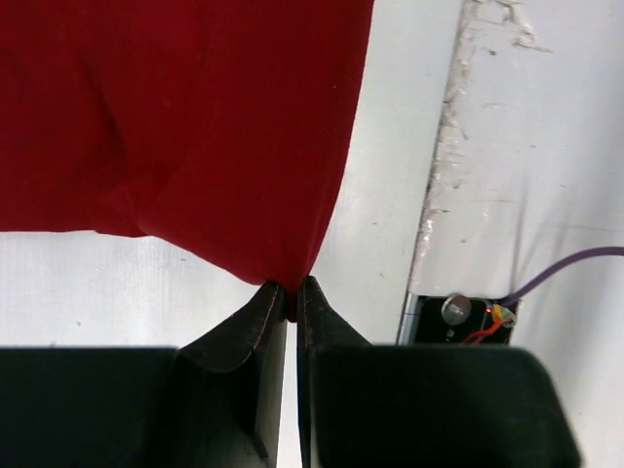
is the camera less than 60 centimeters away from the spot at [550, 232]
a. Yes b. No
a
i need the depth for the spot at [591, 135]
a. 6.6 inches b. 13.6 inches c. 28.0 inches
b
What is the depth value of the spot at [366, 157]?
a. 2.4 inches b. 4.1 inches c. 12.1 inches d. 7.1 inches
c
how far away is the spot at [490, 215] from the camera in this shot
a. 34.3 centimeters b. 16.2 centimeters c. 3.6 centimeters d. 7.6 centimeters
a
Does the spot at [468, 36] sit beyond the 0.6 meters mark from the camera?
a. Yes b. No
b
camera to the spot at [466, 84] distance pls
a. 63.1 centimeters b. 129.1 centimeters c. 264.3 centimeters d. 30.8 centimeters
d
